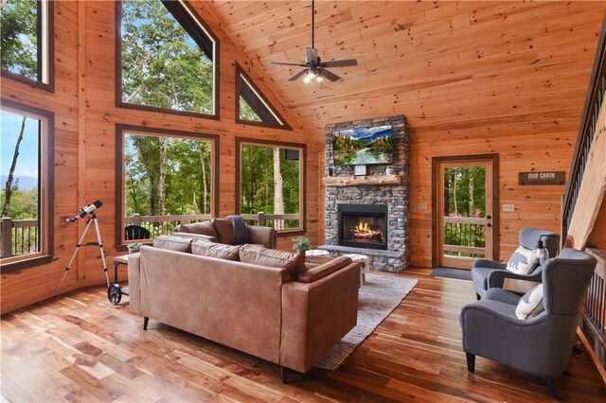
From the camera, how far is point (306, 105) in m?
6.52

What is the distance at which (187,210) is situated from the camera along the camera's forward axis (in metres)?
8.23

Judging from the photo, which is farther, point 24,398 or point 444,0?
point 444,0

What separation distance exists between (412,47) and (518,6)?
4.38ft

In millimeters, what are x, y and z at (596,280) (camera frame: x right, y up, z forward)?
(2758, -744, 2936)

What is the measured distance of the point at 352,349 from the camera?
2.84 meters

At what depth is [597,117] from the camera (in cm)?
265

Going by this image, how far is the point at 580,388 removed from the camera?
7.61 feet

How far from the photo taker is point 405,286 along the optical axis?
15.8ft

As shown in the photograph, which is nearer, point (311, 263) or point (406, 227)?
point (311, 263)

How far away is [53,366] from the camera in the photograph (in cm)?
254

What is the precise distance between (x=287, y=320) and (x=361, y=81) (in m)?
4.58

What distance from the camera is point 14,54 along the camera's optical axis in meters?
3.87

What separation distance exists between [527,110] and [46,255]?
7291mm

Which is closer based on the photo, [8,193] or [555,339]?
[555,339]

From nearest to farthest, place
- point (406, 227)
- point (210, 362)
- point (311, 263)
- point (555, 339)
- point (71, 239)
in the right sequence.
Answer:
point (555, 339)
point (210, 362)
point (311, 263)
point (71, 239)
point (406, 227)

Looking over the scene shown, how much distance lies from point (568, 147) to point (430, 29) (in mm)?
2908

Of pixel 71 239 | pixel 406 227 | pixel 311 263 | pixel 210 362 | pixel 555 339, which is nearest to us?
pixel 555 339

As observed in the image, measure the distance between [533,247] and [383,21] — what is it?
3628mm

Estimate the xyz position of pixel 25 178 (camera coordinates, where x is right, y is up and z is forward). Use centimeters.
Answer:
(-359, 30, 403)

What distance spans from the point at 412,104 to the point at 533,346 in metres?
4.40

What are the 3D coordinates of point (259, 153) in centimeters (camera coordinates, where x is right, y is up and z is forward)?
(-121, 134, 875)

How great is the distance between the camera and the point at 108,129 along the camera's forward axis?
4.89m
